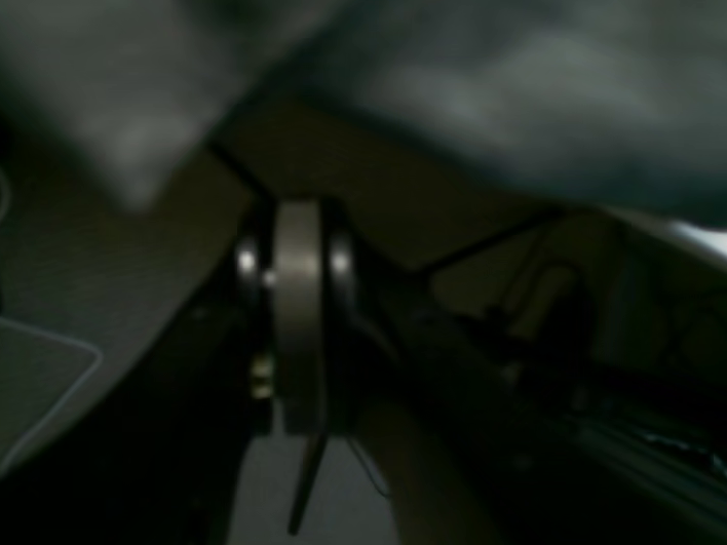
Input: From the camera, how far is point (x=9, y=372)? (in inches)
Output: 29.0 in
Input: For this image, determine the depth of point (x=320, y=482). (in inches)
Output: 40.6 in
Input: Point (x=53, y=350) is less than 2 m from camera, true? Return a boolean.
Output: true
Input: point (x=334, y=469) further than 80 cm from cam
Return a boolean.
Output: true
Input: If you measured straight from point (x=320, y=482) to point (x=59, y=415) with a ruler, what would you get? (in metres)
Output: 0.479 m
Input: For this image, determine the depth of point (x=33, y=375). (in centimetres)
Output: 75.3 cm
